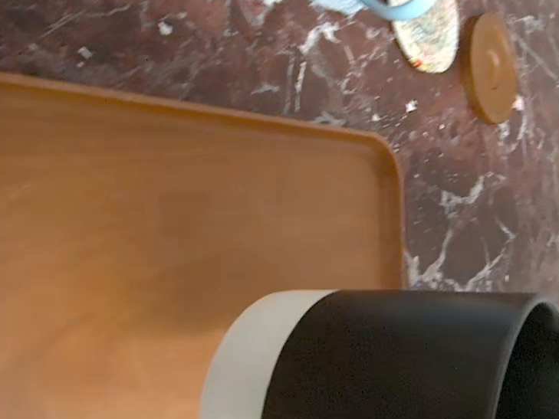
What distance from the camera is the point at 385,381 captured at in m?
0.136

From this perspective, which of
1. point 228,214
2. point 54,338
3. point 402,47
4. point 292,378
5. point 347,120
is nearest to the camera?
point 292,378

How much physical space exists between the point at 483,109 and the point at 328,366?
410mm

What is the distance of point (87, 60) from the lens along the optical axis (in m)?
0.253

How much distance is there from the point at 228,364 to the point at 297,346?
0.100 feet

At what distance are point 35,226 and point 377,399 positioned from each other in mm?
163

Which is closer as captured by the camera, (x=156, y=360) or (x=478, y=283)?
(x=156, y=360)

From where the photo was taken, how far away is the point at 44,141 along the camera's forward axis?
0.239 m

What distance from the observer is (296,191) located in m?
0.330

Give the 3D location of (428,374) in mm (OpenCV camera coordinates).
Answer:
(38, 40, 129)

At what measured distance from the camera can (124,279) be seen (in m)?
0.260

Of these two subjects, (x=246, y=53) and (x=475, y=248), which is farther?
(x=475, y=248)

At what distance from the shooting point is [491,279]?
513mm

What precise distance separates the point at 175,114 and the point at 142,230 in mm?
55

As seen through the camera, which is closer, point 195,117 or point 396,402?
point 396,402

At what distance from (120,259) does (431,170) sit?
27.7 cm

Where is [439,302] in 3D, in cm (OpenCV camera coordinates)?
(4.8, 2.6, 14.8)

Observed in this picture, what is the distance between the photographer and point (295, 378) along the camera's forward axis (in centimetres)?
15.9

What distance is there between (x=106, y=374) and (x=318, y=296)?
118 mm

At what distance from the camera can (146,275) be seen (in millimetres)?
267

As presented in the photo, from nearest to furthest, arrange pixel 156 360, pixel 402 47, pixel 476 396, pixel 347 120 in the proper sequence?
pixel 476 396
pixel 156 360
pixel 347 120
pixel 402 47

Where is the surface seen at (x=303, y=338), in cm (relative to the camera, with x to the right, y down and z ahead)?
(0.9, 3.7, 16.6)

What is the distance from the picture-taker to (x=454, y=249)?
46.6cm
